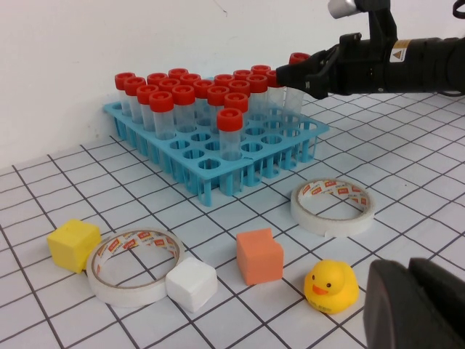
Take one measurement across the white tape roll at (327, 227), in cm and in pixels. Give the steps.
Actual span ≈ 9.3 cm
Opposite edges: (290, 207), (374, 207)
Span in the image = 374 - 290 = 84 px
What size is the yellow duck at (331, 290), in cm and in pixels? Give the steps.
Actual span ≈ 4.5 cm
Opposite edges: (331, 260), (331, 313)
Span in the image = 313 - 260 = 53 px
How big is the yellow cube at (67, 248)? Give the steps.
Actual span ≈ 4.9 cm
Opposite edges: (58, 265), (83, 222)
Span in the image = √((83 - 58)² + (265 - 222)²) = 50 px
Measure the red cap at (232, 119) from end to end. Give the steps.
Actual span ≈ 2.9 cm
Opposite edges: (216, 119), (243, 119)
Span in the image = 243 - 216 = 27 px
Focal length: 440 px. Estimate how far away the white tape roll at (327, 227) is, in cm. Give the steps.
Depth = focal length × actual span / span in the image = 440 × 9.3 / 84 = 48.7 cm
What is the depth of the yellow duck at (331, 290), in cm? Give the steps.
Depth = focal length × actual span / span in the image = 440 × 4.5 / 53 = 37.4 cm
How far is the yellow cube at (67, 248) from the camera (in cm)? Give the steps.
Depth = focal length × actual span / span in the image = 440 × 4.9 / 50 = 43.1 cm
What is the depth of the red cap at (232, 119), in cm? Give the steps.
Depth = focal length × actual span / span in the image = 440 × 2.9 / 27 = 47.3 cm
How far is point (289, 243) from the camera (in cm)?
46.8
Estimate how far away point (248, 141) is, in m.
0.561
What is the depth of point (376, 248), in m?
0.463
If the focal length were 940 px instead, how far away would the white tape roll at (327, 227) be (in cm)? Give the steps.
Depth = focal length × actual span / span in the image = 940 × 9.3 / 84 = 104.1 cm
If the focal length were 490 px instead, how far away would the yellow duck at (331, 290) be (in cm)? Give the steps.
Depth = focal length × actual span / span in the image = 490 × 4.5 / 53 = 41.6 cm
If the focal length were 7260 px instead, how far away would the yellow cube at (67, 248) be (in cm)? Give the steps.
Depth = focal length × actual span / span in the image = 7260 × 4.9 / 50 = 711.5 cm
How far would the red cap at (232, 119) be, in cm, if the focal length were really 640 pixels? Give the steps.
Depth = focal length × actual span / span in the image = 640 × 2.9 / 27 = 68.7 cm
